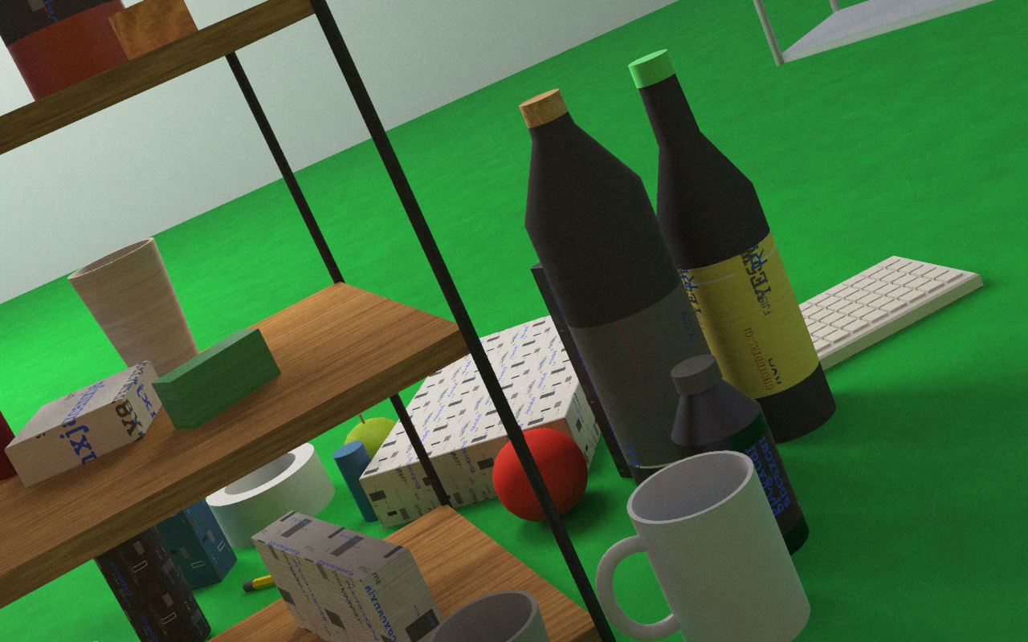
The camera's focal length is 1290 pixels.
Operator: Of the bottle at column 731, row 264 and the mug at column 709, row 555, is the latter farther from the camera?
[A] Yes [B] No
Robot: B
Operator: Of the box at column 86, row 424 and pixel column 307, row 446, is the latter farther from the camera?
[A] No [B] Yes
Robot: B
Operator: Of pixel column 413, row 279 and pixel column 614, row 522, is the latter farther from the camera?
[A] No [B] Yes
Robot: A
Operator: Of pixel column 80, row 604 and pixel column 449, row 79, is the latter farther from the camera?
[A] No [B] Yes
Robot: B
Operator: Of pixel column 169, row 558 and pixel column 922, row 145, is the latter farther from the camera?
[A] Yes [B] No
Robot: A
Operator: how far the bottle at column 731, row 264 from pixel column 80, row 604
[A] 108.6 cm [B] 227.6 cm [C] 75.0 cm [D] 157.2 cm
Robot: C
